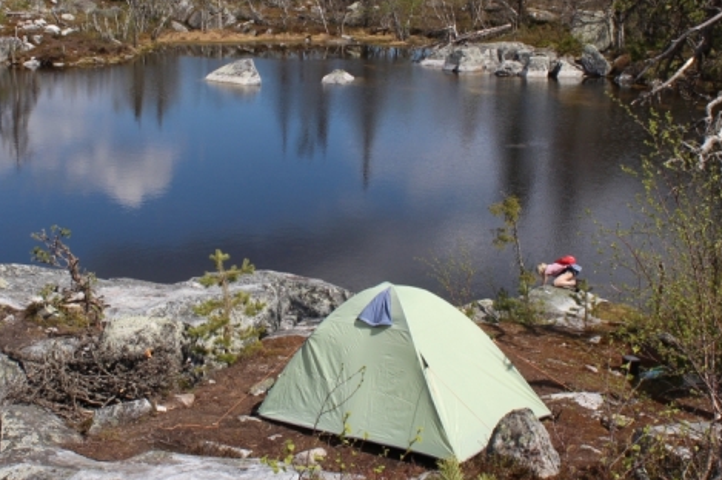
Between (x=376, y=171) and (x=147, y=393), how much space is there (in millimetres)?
19949

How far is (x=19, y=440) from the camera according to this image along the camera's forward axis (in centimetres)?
1152

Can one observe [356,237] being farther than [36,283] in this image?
Yes

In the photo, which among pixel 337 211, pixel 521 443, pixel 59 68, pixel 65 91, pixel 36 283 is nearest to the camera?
pixel 521 443

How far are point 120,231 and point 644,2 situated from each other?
16.6m

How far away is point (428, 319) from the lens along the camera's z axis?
39.7 ft

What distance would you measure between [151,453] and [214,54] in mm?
61539

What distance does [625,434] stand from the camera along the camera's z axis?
10982 millimetres

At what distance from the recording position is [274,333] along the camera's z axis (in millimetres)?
16368

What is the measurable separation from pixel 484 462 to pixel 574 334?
654 cm

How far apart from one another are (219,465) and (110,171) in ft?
77.0

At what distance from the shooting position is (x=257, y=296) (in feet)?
56.8

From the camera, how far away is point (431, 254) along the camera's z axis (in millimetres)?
23123

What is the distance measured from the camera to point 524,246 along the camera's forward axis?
2333 cm

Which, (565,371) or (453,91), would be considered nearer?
(565,371)

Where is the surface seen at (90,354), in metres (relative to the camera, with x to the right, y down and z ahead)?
(-4.02, 1.70, 13.26)

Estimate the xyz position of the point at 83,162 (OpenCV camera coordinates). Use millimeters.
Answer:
(-10552, -2945, 33627)

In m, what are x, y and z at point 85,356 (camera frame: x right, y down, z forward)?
(-4.08, 1.72, 13.23)

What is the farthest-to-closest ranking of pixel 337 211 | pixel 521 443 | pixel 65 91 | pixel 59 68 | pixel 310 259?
pixel 59 68 > pixel 65 91 > pixel 337 211 > pixel 310 259 > pixel 521 443

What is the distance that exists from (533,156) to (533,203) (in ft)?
24.2

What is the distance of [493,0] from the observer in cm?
7508

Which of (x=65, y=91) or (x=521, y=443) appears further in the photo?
(x=65, y=91)

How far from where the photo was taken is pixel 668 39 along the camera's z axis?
14.1 metres
